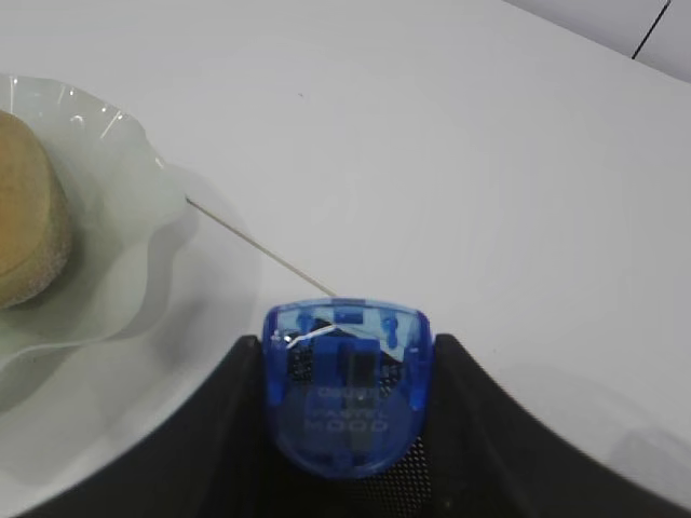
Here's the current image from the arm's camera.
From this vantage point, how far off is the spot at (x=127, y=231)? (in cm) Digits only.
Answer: 28.8
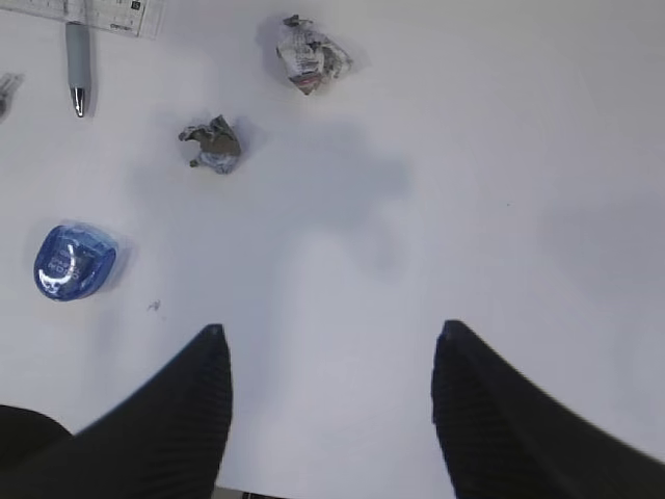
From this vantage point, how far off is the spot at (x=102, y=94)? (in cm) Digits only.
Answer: 31.3
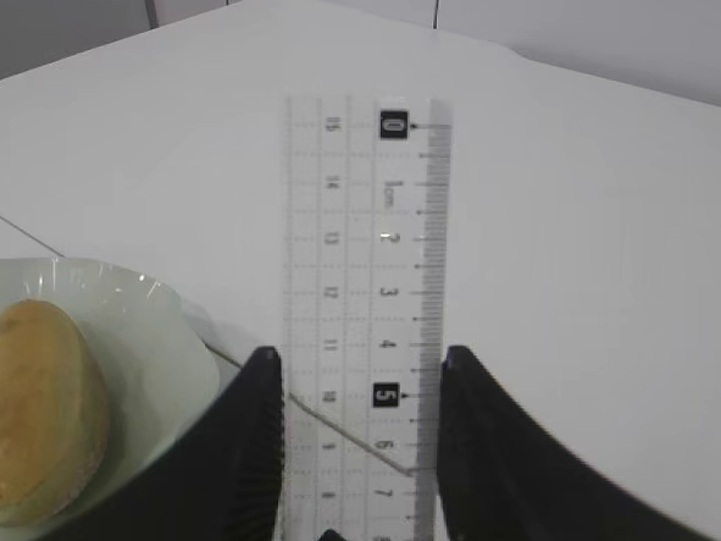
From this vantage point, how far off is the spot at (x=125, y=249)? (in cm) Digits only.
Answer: 44.0
